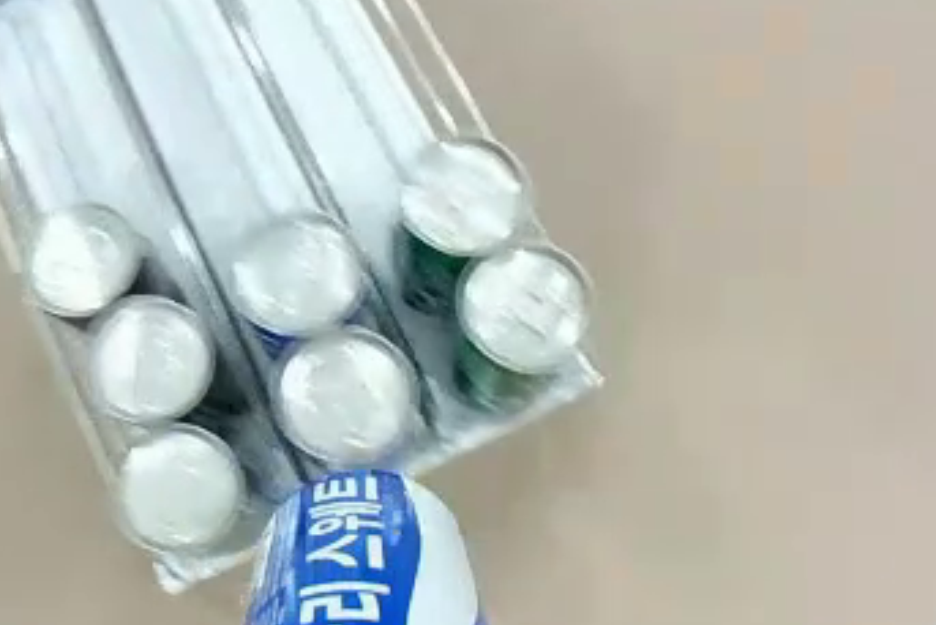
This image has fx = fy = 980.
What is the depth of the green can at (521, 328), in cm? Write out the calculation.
Physical size: about 4.9 cm
Edges: (459, 328), (585, 328)
Size in pixels = 585 - 459 = 126 px
Depth = focal length * physical size / size in pixels = 980 * 4.9 / 126 = 38.1 cm
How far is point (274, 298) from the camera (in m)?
0.37
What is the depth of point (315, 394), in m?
0.36
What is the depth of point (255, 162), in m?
0.52
